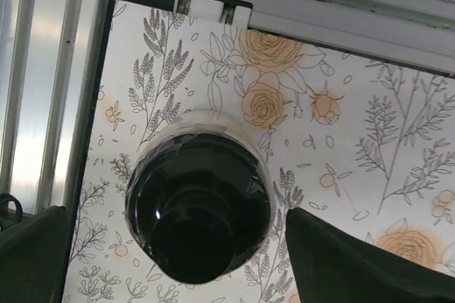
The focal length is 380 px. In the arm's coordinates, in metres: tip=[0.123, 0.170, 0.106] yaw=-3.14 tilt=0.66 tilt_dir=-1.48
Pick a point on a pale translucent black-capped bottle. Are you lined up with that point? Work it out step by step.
Pale translucent black-capped bottle: pixel (200, 211)
Going straight down, the gripper lands at: (175, 216)
Error right in the picture: about 0.010 m
Error up in the picture: about 0.014 m
Picture right, in the arm's axes = (cos(yaw), sin(yaw)) = (cos(-3.14), sin(-3.14)) = (-1.000, -0.002)
Picture up, in the arm's axes = (-sin(yaw), cos(yaw)) = (0.002, -1.000)
Move = error right * picture right + error up * picture up = 0.010 * (-1.000, -0.002) + 0.014 * (0.002, -1.000) = (-0.010, -0.014) m
New position = tip + move = (0.123, 0.170) + (-0.010, -0.014) = (0.113, 0.156) m
Length of the move = sqrt((-0.010)^2 + (-0.014)^2) = 0.017 m
Lined up (within 0.02 m)? 0.017 < 0.02, so yes
